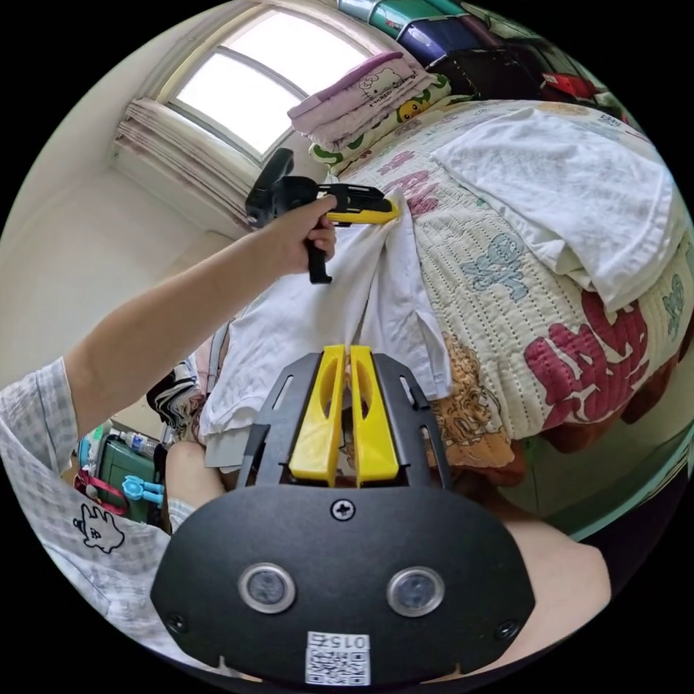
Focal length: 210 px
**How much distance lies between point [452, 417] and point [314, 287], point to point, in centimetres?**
35.1 centimetres.

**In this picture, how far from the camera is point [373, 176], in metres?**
0.664 metres.

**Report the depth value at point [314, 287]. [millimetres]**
420 millimetres.

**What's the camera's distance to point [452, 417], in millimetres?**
183 millimetres.

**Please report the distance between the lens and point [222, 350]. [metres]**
0.919 metres.

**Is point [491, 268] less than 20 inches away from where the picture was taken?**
Yes.

